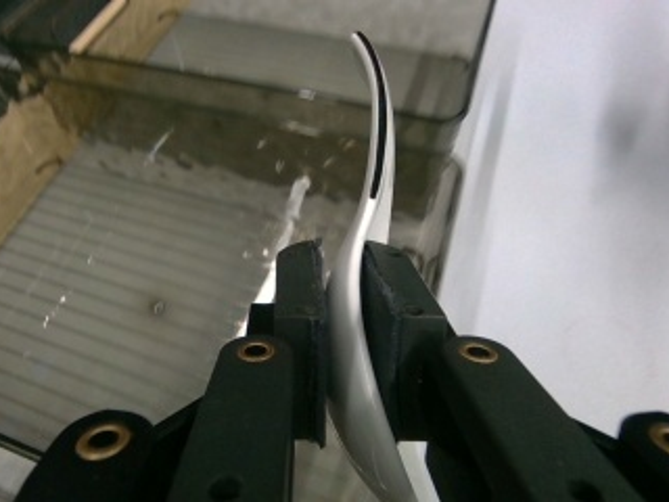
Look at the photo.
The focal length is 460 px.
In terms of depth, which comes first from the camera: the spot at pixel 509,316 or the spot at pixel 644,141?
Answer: spot at pixel 509,316
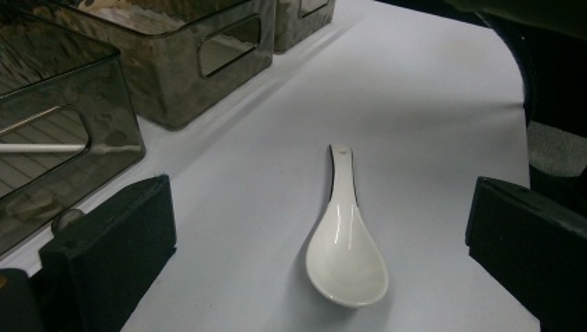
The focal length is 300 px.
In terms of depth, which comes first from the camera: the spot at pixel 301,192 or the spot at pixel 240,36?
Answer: spot at pixel 301,192
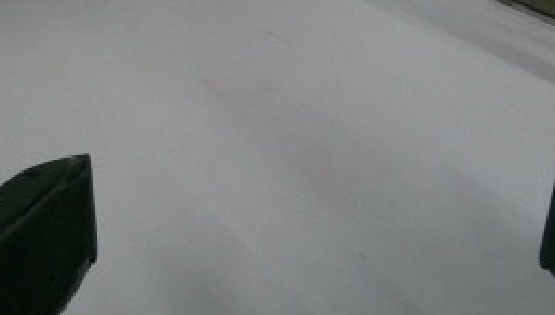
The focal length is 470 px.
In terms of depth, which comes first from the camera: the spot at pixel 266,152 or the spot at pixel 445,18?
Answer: spot at pixel 266,152
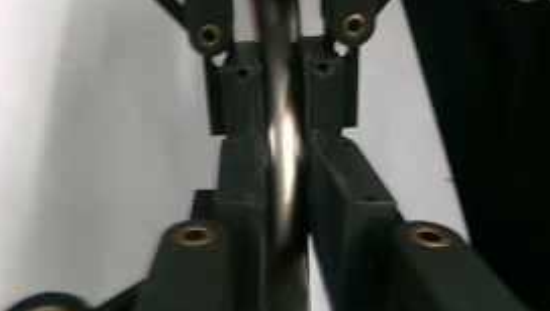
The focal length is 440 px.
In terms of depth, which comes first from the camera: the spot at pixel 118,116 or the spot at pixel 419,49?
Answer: spot at pixel 118,116
